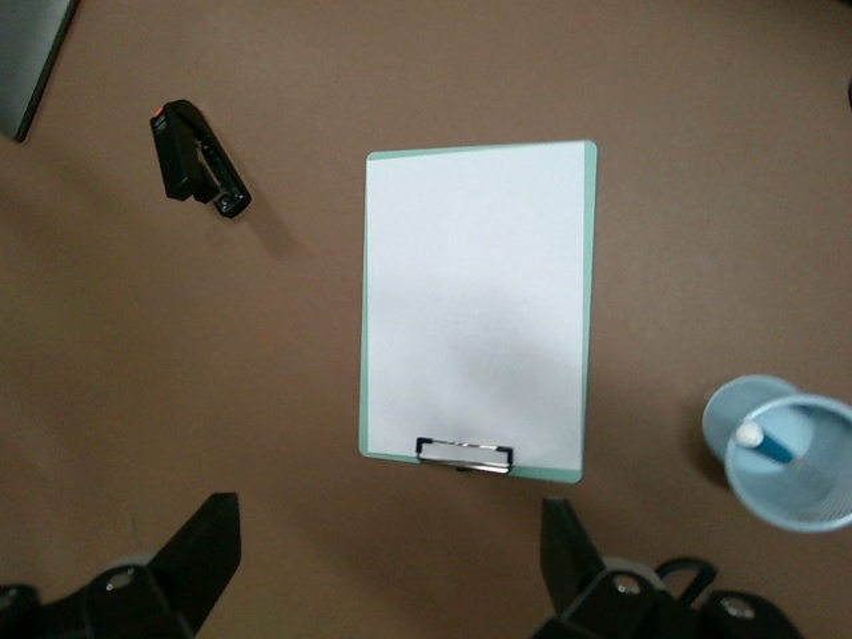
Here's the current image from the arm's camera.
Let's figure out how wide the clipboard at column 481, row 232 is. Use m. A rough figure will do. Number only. 0.22
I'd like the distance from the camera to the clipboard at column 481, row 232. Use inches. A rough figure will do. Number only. 19
